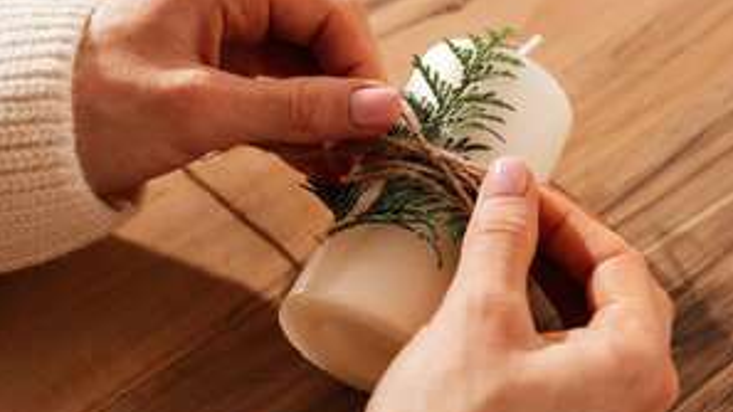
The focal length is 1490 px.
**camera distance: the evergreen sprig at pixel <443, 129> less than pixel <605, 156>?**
Yes.

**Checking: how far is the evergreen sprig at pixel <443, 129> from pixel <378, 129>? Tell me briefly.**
Approximately 0.9 in.

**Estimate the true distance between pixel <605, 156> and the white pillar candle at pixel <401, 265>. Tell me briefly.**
I get 4.9 in.

